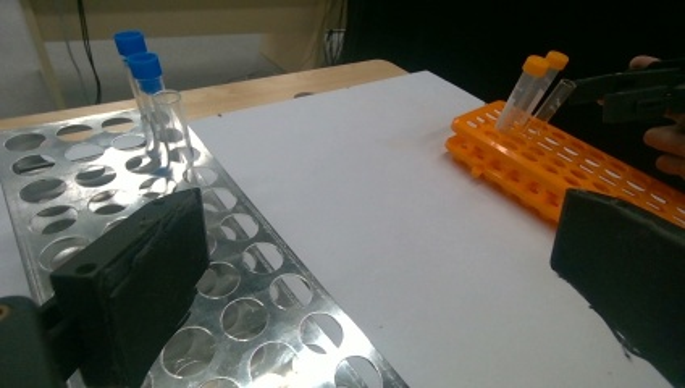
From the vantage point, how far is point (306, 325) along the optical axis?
14.9cm

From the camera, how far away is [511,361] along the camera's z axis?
236mm

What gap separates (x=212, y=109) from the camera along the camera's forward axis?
0.44 metres

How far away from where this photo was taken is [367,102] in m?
0.49

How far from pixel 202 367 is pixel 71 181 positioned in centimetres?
12.6

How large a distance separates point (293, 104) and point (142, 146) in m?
0.25

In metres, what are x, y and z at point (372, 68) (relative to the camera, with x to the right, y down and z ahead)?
(0.056, -0.230, 0.642)

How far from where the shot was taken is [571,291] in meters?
0.29

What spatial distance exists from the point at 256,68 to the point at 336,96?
178.7 centimetres

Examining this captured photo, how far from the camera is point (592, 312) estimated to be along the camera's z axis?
0.28m

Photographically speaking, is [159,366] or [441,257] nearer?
[159,366]

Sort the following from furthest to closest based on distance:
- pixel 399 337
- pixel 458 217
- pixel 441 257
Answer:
pixel 458 217
pixel 441 257
pixel 399 337

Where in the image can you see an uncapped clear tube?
[173, 122]

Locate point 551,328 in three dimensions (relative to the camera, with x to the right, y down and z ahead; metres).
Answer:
(0.158, 0.102, 0.263)

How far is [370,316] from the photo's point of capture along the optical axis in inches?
9.49

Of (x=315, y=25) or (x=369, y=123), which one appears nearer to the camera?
(x=369, y=123)

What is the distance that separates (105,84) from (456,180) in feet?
5.97

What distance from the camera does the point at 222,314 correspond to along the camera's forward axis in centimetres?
14.5
